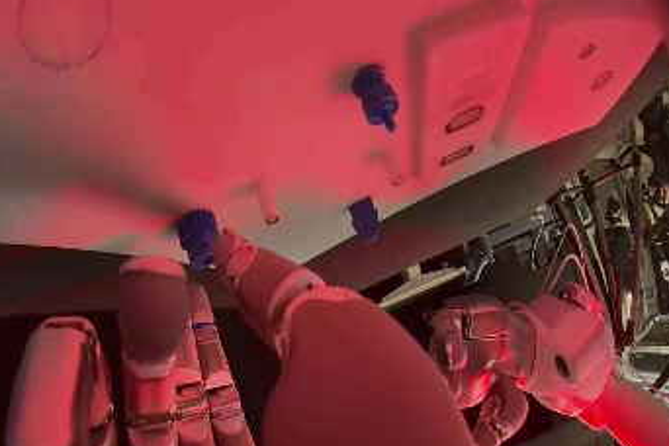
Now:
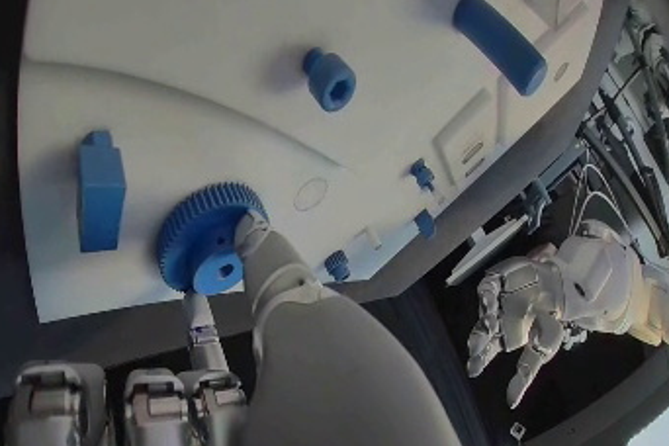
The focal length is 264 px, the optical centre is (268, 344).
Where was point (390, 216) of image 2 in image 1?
[308, 178]
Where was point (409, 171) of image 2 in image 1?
[353, 86]
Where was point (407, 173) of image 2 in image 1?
[349, 88]
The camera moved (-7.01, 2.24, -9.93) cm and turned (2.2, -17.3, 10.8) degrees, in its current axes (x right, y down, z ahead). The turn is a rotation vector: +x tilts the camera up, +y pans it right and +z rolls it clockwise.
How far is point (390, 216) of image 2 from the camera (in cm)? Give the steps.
In image 1: (308, 178)
Lens distortion: too large to triangulate
Depth by eye ≈ 23.3 cm
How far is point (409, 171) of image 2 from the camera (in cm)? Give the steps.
In image 1: (353, 86)
Lens distortion: too large to triangulate
Depth by eye ≈ 17.5 cm
